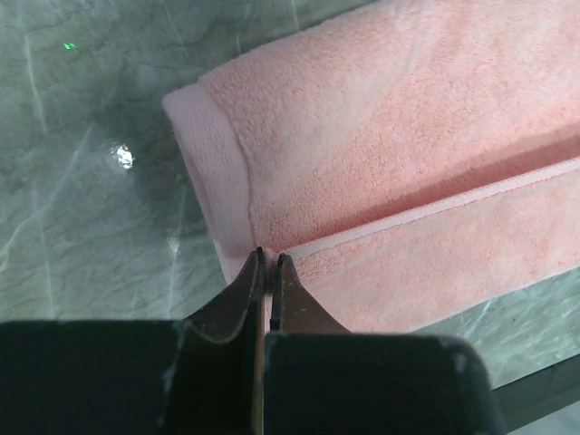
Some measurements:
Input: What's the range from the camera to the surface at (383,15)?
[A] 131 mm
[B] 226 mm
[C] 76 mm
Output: A
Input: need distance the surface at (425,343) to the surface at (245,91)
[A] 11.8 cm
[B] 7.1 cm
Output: A
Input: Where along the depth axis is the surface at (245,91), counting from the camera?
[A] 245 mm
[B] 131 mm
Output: B
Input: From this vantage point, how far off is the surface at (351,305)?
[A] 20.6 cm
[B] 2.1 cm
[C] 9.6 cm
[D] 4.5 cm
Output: A
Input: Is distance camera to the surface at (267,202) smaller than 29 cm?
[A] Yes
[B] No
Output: A
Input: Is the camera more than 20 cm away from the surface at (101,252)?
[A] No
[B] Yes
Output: A
